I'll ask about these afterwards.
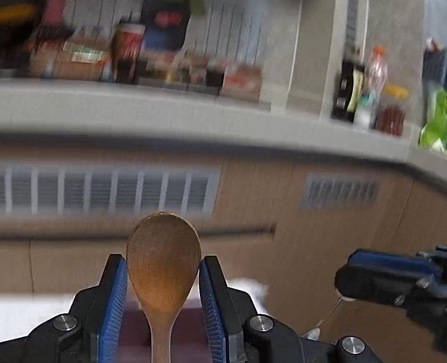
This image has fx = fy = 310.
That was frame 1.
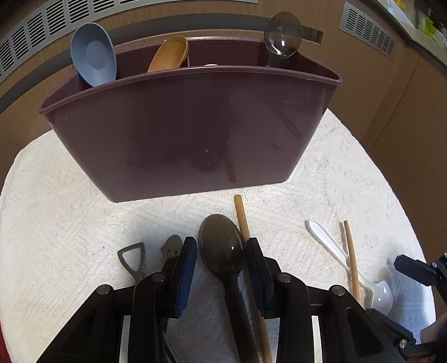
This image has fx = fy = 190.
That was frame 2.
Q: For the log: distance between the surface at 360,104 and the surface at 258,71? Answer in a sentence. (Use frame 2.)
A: The distance of the surface at 360,104 from the surface at 258,71 is about 22.8 inches.
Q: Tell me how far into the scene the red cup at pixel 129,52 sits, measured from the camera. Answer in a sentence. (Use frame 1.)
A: The red cup at pixel 129,52 appears at a camera distance of 31.0 inches.
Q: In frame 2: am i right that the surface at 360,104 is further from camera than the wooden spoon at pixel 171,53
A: Yes.
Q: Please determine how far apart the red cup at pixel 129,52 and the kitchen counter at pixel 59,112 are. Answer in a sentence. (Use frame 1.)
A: The distance separating the red cup at pixel 129,52 and the kitchen counter at pixel 59,112 is roughly 21.6 inches.
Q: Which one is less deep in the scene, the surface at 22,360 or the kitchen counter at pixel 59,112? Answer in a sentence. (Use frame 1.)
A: Of the two, the surface at 22,360 and the kitchen counter at pixel 59,112, the one nearest the camera is the surface at 22,360.
